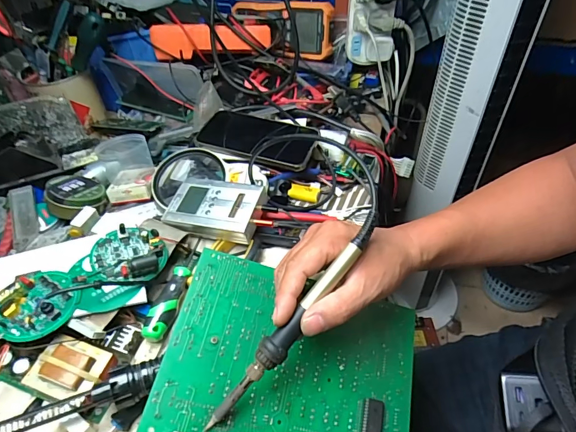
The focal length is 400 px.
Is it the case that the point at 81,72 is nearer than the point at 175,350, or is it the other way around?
the point at 175,350

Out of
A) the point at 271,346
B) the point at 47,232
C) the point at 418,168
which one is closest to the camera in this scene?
the point at 271,346

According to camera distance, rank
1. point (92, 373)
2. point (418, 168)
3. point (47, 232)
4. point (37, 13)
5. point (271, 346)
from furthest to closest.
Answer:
point (418, 168) > point (37, 13) > point (47, 232) > point (92, 373) > point (271, 346)

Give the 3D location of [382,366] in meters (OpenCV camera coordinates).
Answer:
(0.087, 0.139, 0.361)

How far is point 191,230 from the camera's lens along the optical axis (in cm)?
44.6

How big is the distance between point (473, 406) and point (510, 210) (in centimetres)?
24.5

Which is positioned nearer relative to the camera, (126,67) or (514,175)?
(514,175)

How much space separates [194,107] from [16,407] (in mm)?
440

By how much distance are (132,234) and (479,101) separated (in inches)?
22.92

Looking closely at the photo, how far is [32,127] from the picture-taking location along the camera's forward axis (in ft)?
1.893

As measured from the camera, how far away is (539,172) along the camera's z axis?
1.274 ft

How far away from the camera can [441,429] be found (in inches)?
18.36

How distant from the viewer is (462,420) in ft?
1.518

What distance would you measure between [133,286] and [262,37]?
412 millimetres

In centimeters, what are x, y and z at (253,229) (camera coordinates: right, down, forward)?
(-3.8, 1.6, 44.7)

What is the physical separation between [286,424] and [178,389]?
0.301ft

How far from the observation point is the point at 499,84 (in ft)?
2.101

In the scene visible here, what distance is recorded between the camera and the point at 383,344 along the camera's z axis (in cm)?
37.2

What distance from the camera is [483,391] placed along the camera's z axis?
459mm

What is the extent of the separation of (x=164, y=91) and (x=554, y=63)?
0.702 metres

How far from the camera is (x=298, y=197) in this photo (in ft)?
1.767

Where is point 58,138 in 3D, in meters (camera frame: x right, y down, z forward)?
(-0.340, -0.113, 0.602)

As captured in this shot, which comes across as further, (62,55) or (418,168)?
(418,168)
